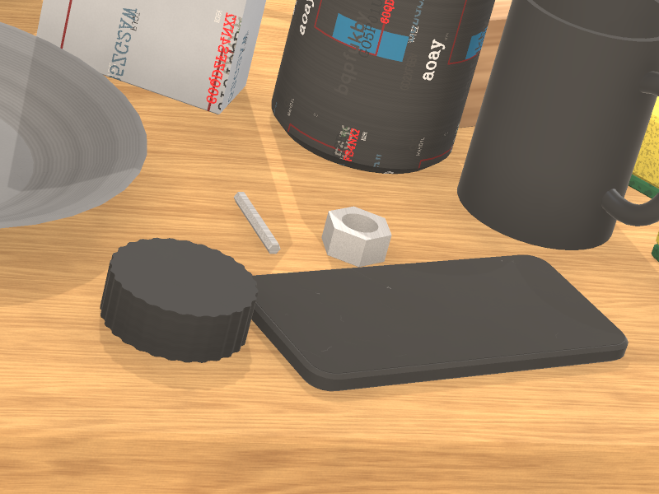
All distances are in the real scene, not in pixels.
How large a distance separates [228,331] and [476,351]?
10.7 centimetres

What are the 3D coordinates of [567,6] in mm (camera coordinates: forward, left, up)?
(1116, -110, 111)

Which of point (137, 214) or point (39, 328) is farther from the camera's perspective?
point (137, 214)

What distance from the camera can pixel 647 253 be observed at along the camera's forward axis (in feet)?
3.66

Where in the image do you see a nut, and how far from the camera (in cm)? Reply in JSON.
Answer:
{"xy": [356, 236], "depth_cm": 103.2}

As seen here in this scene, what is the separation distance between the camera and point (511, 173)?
1.08 m

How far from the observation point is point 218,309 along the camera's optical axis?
3.067ft

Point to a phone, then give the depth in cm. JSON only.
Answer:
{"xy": [431, 321], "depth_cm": 99.3}

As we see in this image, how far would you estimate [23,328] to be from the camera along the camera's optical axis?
931 millimetres

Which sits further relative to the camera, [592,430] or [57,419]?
[592,430]

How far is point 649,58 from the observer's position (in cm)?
106.0

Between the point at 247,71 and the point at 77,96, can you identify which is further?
the point at 247,71

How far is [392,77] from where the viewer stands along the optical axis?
1092mm

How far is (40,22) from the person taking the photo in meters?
1.14

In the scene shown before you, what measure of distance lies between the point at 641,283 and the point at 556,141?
7.6 centimetres

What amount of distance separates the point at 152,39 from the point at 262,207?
0.376ft

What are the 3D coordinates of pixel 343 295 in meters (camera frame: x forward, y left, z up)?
(0.995, -0.006, -0.020)

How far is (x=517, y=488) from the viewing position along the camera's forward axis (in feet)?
3.12
